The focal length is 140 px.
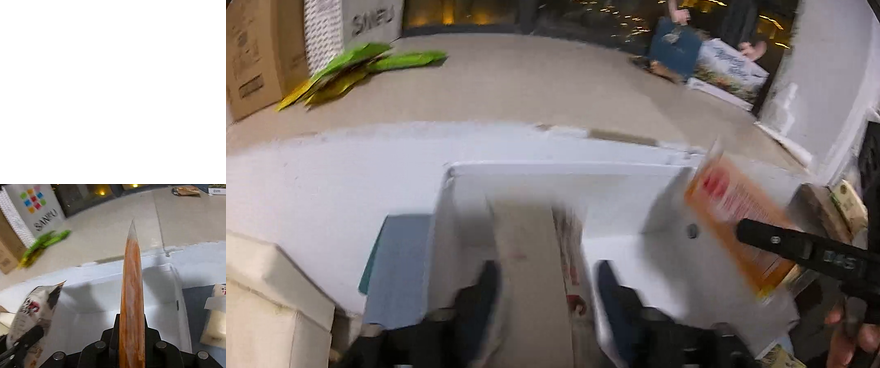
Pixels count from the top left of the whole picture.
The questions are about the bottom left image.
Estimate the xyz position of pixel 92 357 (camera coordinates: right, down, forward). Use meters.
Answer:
(-0.012, 0.043, 0.064)

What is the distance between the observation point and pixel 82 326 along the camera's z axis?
335mm

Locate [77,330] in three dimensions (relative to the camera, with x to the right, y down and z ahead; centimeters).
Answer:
(-9.7, 14.1, 33.3)

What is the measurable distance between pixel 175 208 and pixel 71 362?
41.2 cm

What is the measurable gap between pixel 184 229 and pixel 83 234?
0.316 m

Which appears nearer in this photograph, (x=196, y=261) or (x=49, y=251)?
(x=196, y=261)

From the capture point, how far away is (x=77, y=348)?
0.296m

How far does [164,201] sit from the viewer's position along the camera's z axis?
389 millimetres

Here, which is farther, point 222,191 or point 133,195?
point 133,195

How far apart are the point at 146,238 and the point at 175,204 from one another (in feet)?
0.652

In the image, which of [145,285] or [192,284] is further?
[192,284]

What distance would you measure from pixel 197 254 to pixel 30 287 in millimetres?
501

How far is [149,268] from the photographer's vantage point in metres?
0.223

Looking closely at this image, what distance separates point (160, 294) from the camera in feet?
0.846

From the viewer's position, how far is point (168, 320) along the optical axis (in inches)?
10.03

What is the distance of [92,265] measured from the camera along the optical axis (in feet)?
0.948

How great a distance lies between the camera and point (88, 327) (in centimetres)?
32.7
